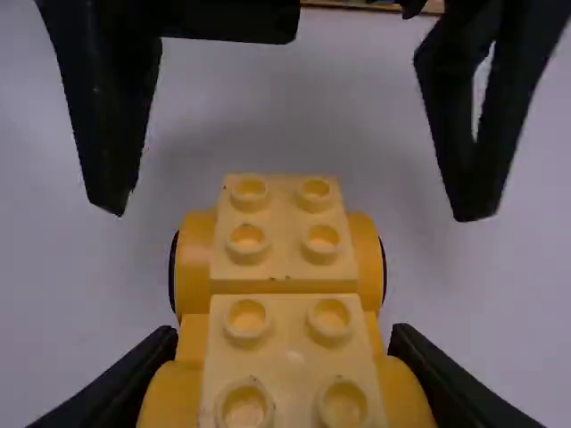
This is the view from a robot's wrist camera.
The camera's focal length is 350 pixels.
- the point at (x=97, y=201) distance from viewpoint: 8.6 cm
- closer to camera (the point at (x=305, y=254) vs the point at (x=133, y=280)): The point at (x=305, y=254)
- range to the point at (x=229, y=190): 10.0 cm
